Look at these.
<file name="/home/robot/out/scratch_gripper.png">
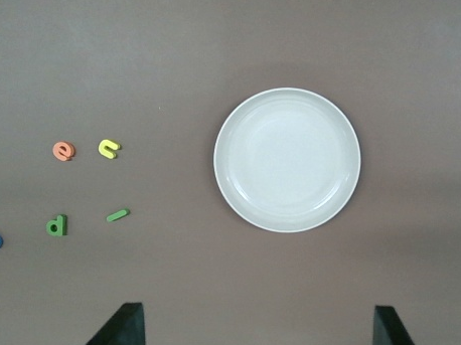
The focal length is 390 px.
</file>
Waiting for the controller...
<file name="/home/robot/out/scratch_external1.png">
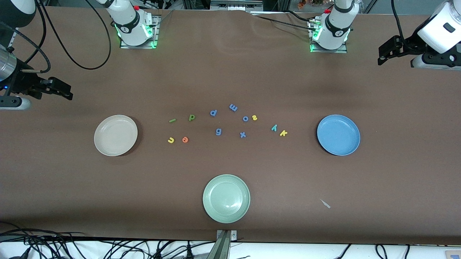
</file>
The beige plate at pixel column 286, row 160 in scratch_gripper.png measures 0.199m across.
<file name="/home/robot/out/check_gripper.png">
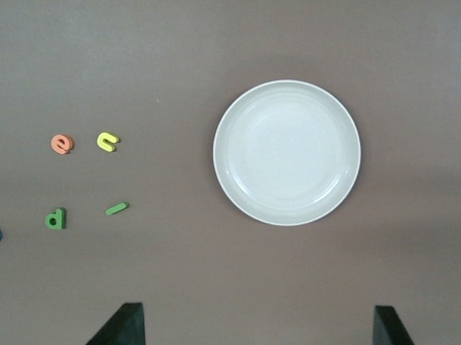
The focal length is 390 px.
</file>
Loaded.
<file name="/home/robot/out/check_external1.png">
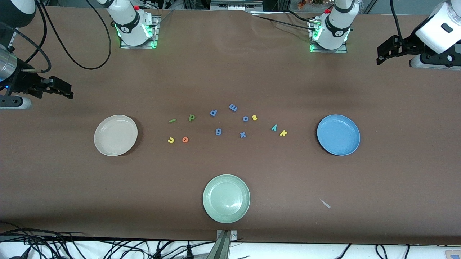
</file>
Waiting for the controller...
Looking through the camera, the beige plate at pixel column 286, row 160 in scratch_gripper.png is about 0.547m away.
